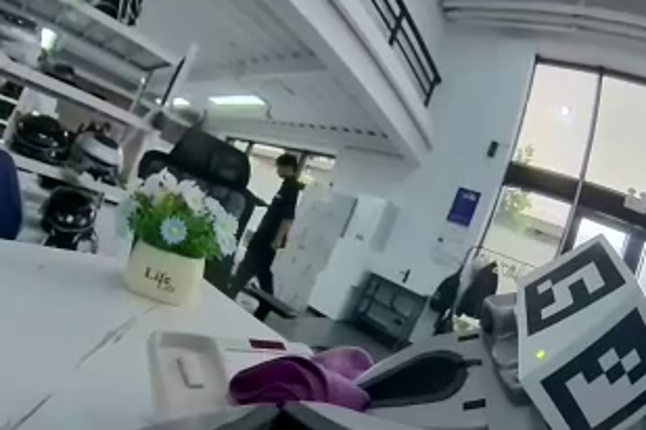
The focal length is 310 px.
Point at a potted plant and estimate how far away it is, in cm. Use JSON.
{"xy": [180, 226], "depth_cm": 42.1}
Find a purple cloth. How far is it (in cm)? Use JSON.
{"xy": [291, 378], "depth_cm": 19.3}
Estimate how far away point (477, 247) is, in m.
3.320
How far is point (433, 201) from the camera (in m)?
3.695
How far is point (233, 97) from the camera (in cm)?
415.4
